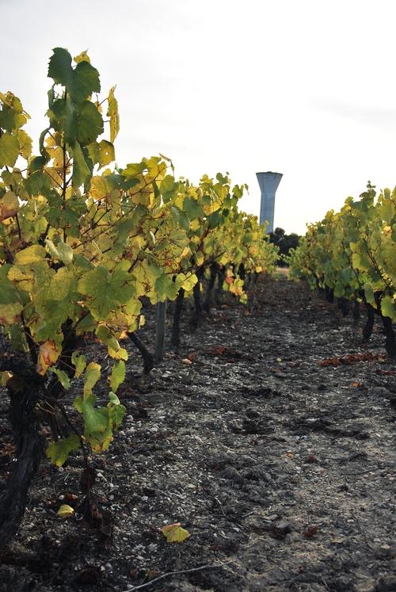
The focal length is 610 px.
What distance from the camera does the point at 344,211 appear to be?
10.4m

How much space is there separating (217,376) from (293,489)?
276 centimetres

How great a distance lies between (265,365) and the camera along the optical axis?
7.25 m

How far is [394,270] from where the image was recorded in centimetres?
561

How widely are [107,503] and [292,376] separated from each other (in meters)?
3.78

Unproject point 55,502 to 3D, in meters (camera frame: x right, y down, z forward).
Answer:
(-0.75, 1.08, 3.21)

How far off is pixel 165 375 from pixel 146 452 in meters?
2.18

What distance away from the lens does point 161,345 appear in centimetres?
688

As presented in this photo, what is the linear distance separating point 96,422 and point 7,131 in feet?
4.06

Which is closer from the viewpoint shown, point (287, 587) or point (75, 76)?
point (75, 76)

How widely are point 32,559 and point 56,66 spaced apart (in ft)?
6.65

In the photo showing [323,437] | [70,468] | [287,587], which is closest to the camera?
[287,587]

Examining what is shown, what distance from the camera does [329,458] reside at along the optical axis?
13.7ft

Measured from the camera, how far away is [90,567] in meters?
2.69

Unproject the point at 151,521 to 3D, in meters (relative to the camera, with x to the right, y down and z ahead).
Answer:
(-0.24, 1.17, 3.18)

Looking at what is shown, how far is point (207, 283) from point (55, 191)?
10.9 metres

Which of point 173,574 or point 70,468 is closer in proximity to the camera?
point 173,574

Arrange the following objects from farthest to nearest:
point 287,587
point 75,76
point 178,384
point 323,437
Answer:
point 178,384, point 323,437, point 287,587, point 75,76

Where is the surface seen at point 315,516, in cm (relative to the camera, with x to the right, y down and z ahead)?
(63, 119, 331)

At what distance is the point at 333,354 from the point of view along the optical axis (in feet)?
26.6

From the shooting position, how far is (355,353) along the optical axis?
804 centimetres

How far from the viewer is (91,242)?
9.29 ft

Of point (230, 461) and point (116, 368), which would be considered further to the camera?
point (230, 461)
